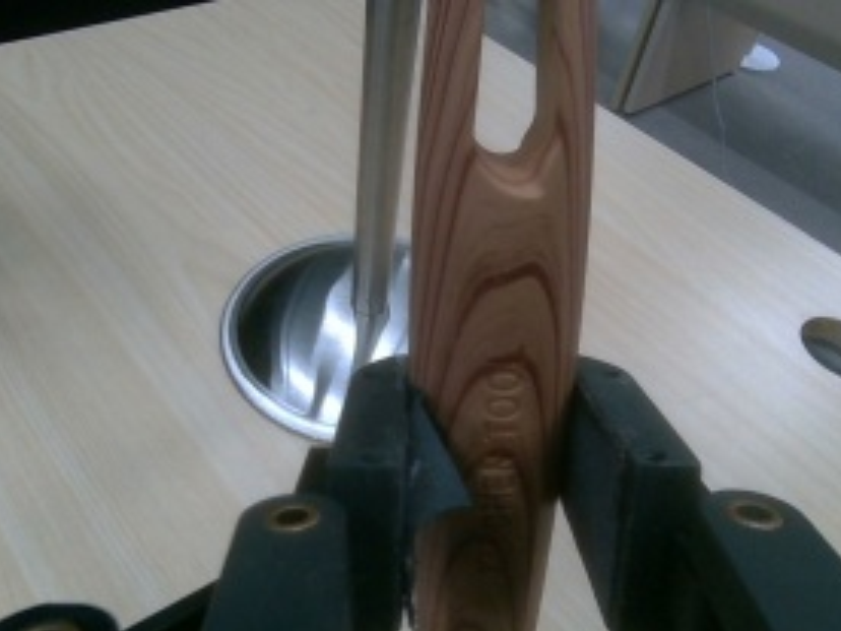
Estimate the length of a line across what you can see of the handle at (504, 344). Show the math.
Real size: about 2.3 cm
Opposite edges: (412, 339), (576, 348)
Size in pixels = sqrt((576 - 412)^2 + (348 - 339)^2) = 164 px
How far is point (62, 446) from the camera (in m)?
0.29
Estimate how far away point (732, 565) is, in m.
0.06
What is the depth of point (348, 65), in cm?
51.5
